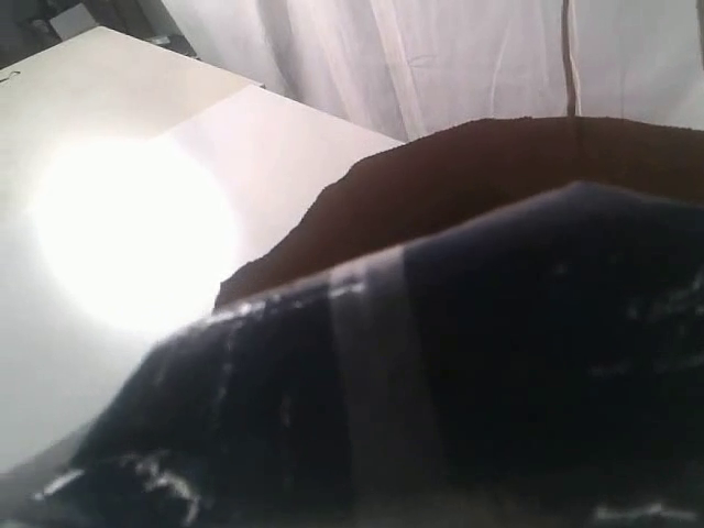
Question: Say the depth of the spot at (490, 72). (in centimetres)
Answer: 69.2

Question: Where along the depth axis is the spot at (507, 23), counting from the camera? (in centimetres)
Answer: 62.8

Question: does the spot at (537, 50) exceed 130 cm in distance from the camera
Write 1 for yes and 0 for no.
Answer: 0

Question: ok so the spot at (697, 29) and the spot at (575, 59), which one is further away from the camera in this shot
Answer: spot at (575, 59)

Question: quick check: the spot at (482, 46) or the spot at (652, 83) closer to cam?
Answer: spot at (652, 83)

Question: Estimate the real-world distance between the spot at (652, 83) and the spot at (697, 29). (in centimetres)
Answer: 6.9

